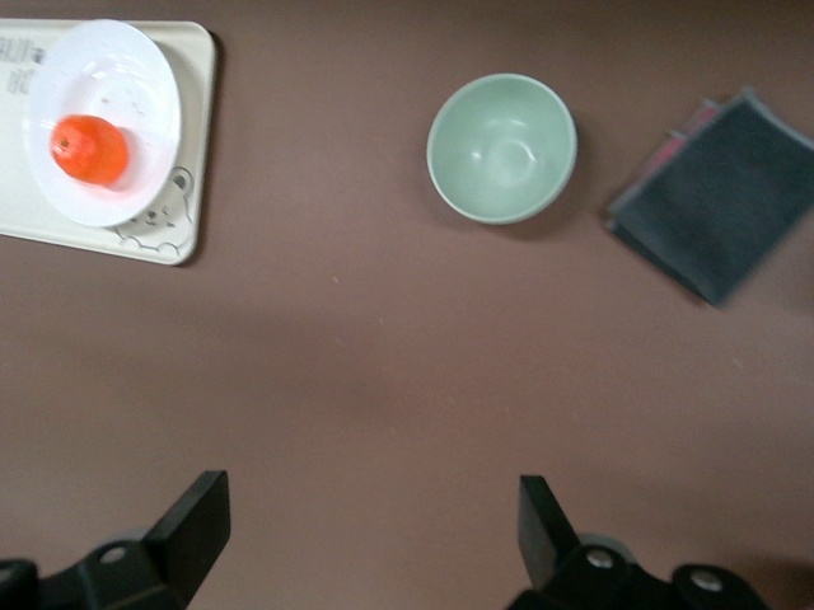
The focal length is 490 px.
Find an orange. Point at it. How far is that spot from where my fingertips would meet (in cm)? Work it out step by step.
Where the fingertips would meet: at (377, 486), depth ~ 16.4 cm
Orange: at (88, 148), depth ~ 52.0 cm
Forward = object depth - fingertip depth = 52.0 - 16.4 = 35.6 cm
Right of the fingertips ~ -33.3 cm
Down from the fingertips ~ -23.0 cm
Distance = sqrt(forward**2 + right**2 + down**2) = sqrt(35.6**2 + (-33.3)**2 + (-23.0)**2) = 53.9 cm
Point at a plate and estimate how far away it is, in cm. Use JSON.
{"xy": [122, 76], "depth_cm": 57.2}
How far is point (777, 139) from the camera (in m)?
0.379
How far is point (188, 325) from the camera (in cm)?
56.5
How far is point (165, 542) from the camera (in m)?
0.112
